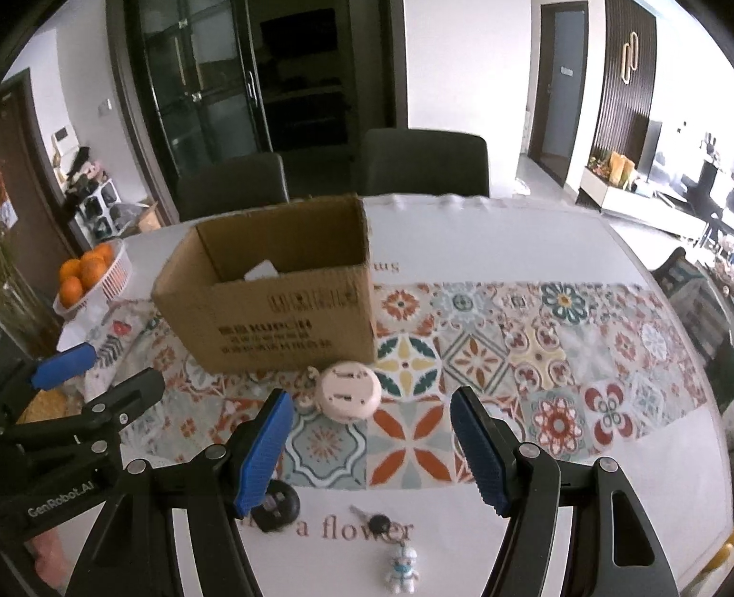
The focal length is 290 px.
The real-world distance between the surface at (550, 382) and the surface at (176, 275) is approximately 481 millimeters.
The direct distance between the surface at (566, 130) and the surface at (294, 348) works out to 3577 millimeters.
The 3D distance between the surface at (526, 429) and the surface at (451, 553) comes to 161 millimeters.
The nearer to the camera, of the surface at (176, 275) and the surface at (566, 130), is the surface at (176, 275).
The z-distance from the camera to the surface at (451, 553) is 193 millimeters.
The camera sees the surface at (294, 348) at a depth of 312 millimeters.
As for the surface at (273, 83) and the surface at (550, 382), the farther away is the surface at (273, 83).
